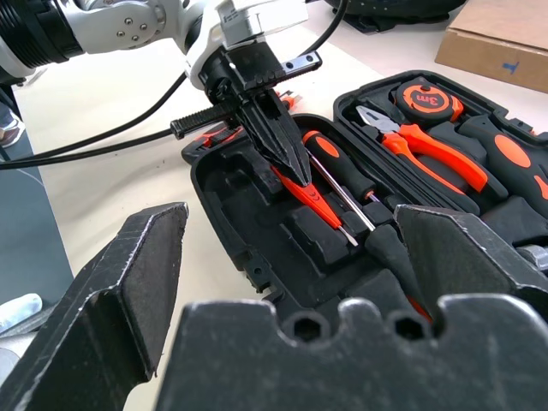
Question: Of the point at (51,88) and the orange tape measure near (425,97), which sits deeper in the scene?
Answer: the point at (51,88)

Question: For the point at (252,249) and the point at (444,215), whose distance to the camera is larger?
Answer: the point at (252,249)

Question: For the point at (303,373) and the point at (497,139), which is farther from the camera?
Answer: the point at (497,139)

Question: Depth check: which is nearer the camera, the point at (426,56) or the point at (32,127)?
Answer: the point at (32,127)

Question: Please determine how far apart the point at (444,215) and the orange tape measure near (425,97) are. Roughly is fine. Say it as you would aloud.
Answer: thirty centimetres

